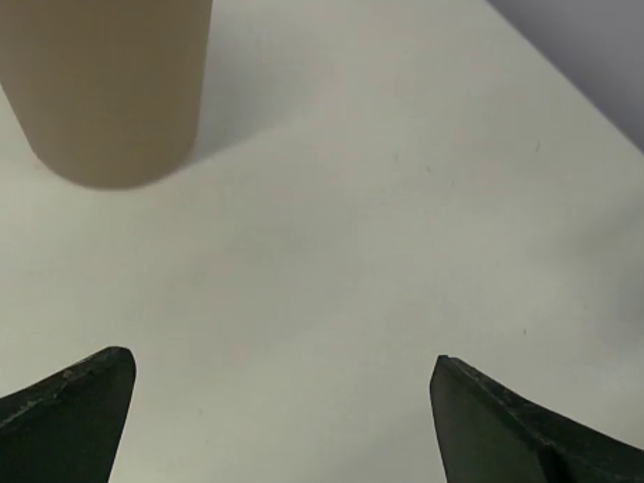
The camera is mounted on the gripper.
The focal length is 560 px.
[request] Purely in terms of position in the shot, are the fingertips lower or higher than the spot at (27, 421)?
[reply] higher
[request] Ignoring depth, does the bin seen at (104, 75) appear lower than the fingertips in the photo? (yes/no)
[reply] no
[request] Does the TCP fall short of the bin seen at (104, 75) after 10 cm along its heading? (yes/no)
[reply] yes
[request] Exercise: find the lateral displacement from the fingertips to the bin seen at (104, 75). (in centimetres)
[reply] left 12.7 cm
